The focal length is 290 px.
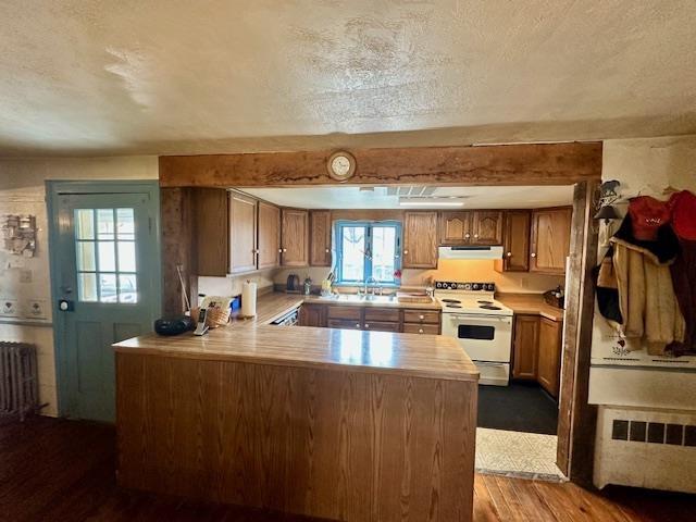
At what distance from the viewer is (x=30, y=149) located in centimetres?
216

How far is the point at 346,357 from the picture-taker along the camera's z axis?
1.74 metres

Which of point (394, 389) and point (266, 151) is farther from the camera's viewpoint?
point (266, 151)

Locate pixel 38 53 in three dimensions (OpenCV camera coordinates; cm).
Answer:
(-108, -72, 102)

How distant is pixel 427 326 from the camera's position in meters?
3.59

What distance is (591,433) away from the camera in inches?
74.9

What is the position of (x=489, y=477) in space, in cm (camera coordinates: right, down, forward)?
(98, 150, 203)

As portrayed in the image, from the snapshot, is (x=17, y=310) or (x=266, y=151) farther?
(x=17, y=310)

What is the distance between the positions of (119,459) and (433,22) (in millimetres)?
2795

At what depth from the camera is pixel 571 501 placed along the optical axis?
1.82 metres

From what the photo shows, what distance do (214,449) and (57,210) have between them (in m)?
2.29

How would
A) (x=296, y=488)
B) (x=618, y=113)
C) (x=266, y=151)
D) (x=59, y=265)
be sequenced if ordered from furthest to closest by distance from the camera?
(x=59, y=265) > (x=266, y=151) > (x=296, y=488) > (x=618, y=113)

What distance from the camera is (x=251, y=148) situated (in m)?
1.97

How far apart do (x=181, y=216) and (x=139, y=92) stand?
1.10 m

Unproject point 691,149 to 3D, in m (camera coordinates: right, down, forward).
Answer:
(1.97, -0.64, 1.68)

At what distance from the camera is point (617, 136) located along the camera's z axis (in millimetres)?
1690

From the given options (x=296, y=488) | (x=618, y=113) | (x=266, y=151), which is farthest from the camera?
(x=266, y=151)

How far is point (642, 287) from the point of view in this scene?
5.46 feet

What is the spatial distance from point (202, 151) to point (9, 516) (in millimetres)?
2420

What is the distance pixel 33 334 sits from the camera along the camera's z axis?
2521mm

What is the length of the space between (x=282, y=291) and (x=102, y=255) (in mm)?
2278

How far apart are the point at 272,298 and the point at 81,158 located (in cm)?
231
